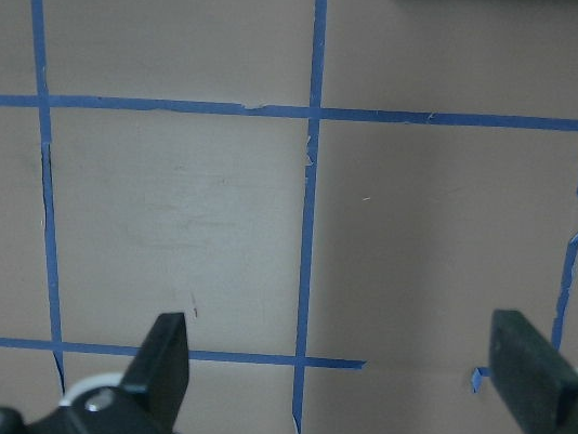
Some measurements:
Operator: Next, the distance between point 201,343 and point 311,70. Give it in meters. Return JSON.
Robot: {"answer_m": 0.277}
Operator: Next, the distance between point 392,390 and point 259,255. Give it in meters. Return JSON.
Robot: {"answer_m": 0.187}
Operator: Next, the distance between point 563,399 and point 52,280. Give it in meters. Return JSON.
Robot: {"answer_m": 0.477}
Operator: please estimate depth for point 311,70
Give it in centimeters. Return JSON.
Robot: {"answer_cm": 42.8}
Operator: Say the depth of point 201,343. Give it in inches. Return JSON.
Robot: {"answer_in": 19.6}
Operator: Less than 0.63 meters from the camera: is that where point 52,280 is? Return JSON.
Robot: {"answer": true}
